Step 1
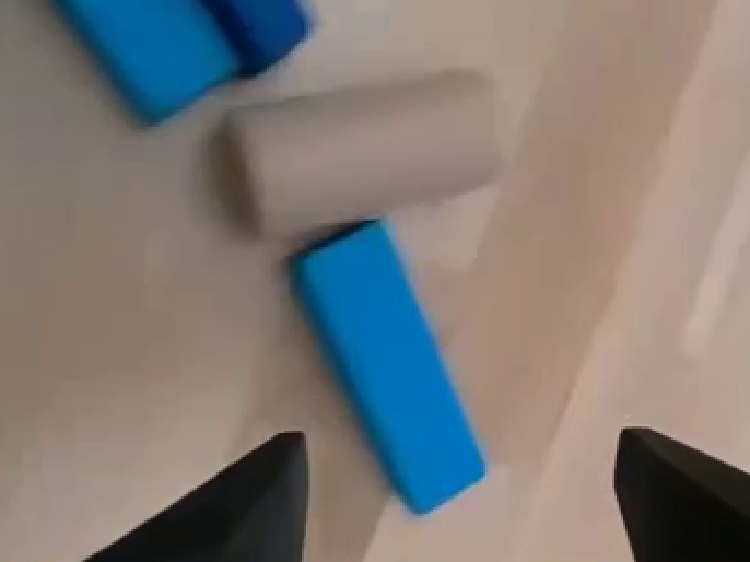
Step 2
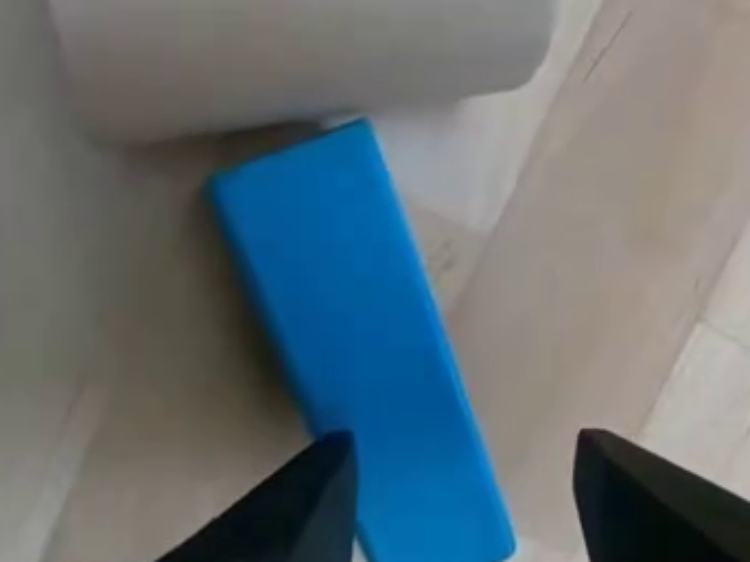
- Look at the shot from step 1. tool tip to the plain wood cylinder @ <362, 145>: 3.2 inches.
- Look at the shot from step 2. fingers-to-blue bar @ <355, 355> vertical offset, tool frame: 0.8 inches up.
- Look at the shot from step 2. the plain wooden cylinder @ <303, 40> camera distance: 3.3 inches.
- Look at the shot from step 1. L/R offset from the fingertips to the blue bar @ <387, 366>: 0.4 inches left.
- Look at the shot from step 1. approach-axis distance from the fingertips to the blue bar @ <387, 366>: 2.8 inches.
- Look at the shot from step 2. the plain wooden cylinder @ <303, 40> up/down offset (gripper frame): 2.4 inches up.
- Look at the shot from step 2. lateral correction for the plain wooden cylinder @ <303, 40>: Left.
